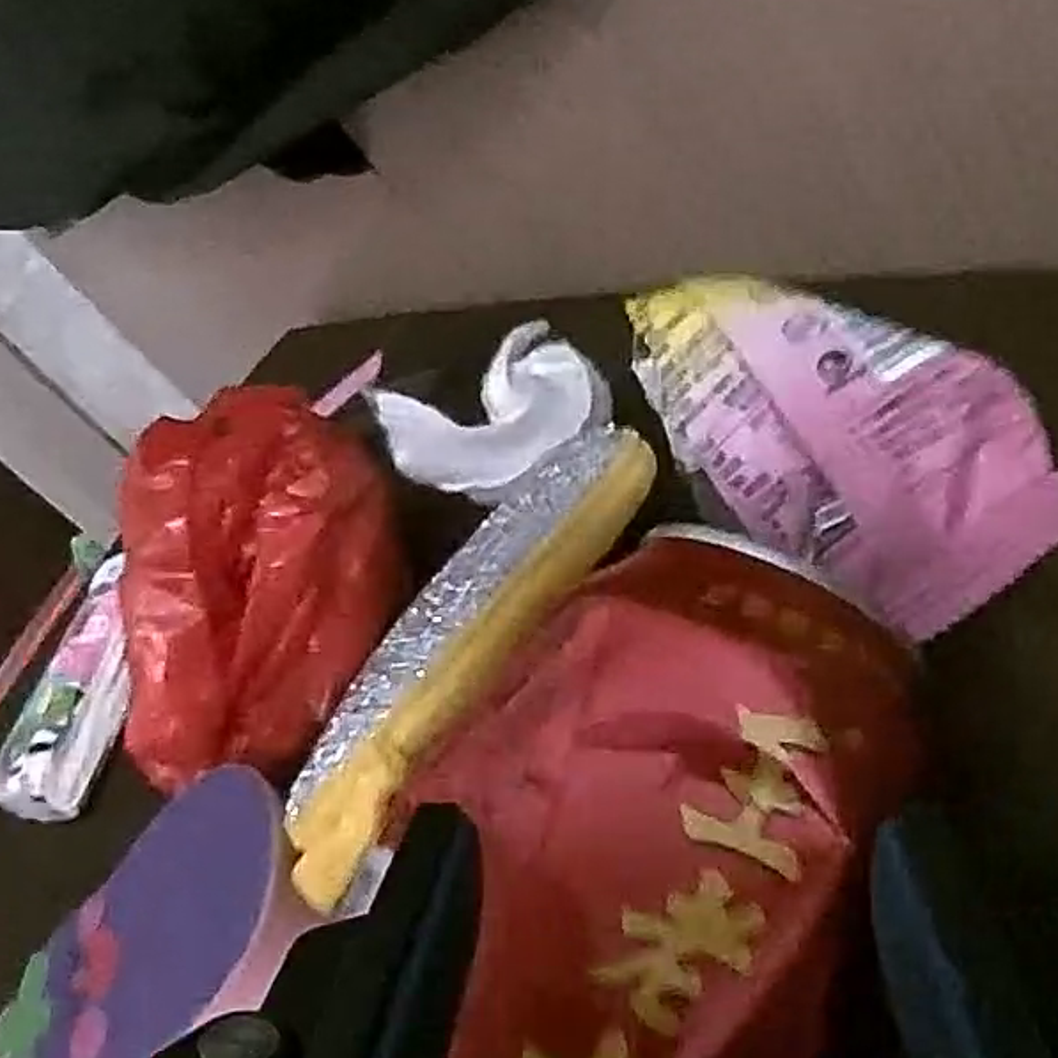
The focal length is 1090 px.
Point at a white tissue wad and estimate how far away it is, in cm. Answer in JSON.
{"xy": [516, 415], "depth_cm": 26.4}
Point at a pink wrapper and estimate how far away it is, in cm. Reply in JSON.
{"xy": [871, 447], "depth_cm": 18.3}
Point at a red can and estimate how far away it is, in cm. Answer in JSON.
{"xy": [676, 874], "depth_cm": 13.6}
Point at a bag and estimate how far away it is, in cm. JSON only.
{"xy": [252, 575], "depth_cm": 24.1}
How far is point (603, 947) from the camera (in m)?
0.134
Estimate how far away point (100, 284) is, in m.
0.695
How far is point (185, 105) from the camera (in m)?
0.338
